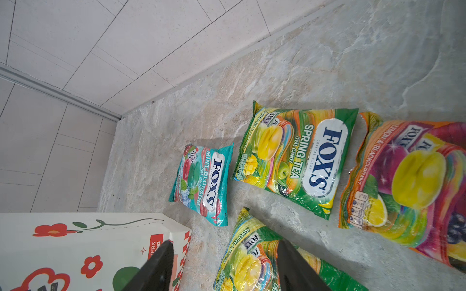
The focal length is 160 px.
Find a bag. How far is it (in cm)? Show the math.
Position in the image: (403, 198)
Edges: (402, 244), (416, 121)
Apparent size = √((416 - 402)² + (244 - 121)²) = 124 px
True size ≈ 11.2 cm
Distance = focal length × true size / apparent size = 160 × 11.2 / 124 = 14.5 cm
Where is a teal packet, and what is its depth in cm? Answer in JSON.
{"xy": [199, 186], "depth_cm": 31.4}
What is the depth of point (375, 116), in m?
0.185
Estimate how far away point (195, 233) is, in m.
0.334
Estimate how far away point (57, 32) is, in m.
0.399
